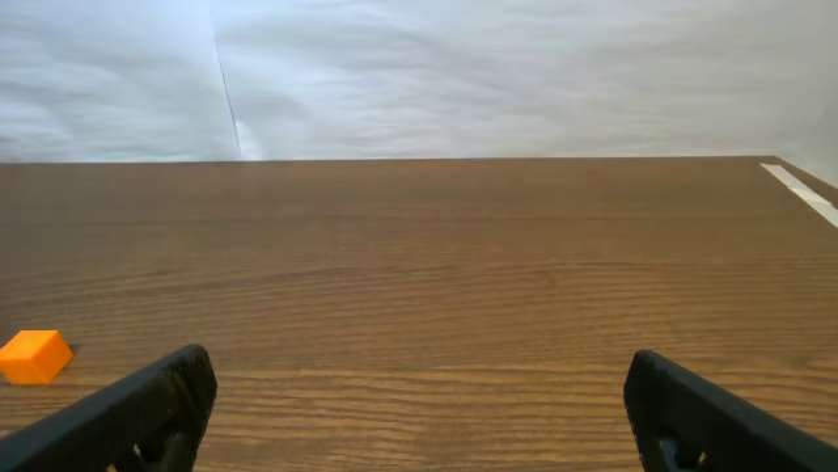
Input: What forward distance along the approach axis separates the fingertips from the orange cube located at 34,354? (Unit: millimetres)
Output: 141 millimetres
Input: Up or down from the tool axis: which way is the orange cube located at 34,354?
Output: down
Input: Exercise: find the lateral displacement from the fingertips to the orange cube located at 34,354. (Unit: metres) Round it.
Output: 0.26 metres left
